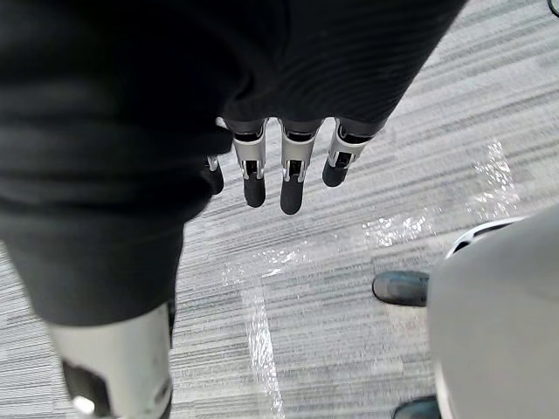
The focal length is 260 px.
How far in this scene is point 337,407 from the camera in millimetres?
503

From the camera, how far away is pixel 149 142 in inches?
1.73

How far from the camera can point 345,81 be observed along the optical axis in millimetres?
66

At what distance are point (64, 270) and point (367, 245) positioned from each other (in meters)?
0.54

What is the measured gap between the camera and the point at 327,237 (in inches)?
21.87

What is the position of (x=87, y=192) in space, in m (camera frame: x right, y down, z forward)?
(-0.029, -0.004, 0.042)

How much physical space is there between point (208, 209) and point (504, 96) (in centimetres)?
67.1

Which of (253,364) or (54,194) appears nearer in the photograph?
(54,194)

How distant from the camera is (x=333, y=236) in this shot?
55.2 centimetres

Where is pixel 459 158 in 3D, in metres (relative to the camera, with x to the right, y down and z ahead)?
(0.367, -0.121, 0.512)

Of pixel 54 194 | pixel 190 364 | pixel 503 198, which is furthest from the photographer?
pixel 190 364

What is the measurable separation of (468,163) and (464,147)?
34 millimetres

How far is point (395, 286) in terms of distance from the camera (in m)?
0.49

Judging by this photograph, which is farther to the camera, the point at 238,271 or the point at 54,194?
the point at 238,271

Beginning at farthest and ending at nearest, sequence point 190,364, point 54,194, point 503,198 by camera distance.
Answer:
1. point 190,364
2. point 503,198
3. point 54,194

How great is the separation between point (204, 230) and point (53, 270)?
24.53 inches

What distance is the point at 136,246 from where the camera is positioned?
49 millimetres

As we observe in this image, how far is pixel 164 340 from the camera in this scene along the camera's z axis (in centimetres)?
6.5

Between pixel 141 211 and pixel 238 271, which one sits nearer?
pixel 141 211

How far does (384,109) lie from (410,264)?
1.616 feet

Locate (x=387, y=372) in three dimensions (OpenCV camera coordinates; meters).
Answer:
(0.213, 0.282, 0.486)

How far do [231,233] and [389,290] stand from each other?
35.8cm

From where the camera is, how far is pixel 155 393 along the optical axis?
0.226 ft
